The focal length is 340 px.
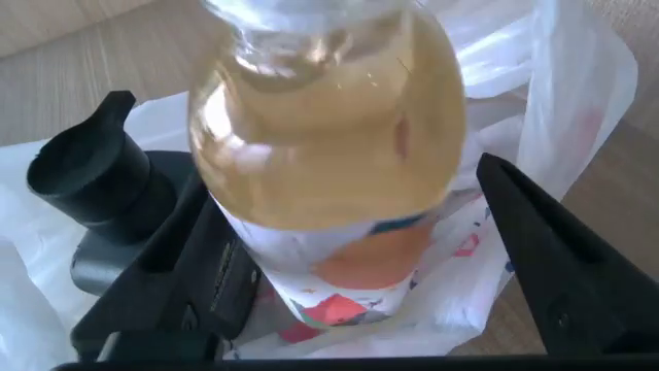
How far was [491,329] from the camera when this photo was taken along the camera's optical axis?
192 millimetres

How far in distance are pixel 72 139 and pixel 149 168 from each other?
0.083ft

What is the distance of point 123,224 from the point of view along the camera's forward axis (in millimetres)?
120

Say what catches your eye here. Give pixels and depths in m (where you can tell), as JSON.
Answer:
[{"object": "dark pump bottle", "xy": [98, 176], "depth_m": 0.105}, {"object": "yellow bottle", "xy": [330, 155]}]

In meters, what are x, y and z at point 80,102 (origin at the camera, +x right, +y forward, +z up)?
(-0.249, 0.337, 0.082)

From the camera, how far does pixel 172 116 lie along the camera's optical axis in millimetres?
219

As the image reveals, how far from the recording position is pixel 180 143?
0.724 feet

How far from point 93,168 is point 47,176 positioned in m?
0.01

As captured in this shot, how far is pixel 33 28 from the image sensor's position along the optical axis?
41.3 cm

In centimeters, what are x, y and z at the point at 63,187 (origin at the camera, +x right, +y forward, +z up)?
(-8.2, 10.4, -0.1)

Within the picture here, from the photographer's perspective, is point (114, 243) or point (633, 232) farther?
point (633, 232)

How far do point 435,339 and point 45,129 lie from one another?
0.38 metres

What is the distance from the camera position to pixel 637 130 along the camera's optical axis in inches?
9.22

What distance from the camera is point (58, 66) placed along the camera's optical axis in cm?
38.0

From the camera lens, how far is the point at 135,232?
0.12 metres

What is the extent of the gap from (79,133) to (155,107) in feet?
0.36

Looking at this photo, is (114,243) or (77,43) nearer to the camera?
(114,243)
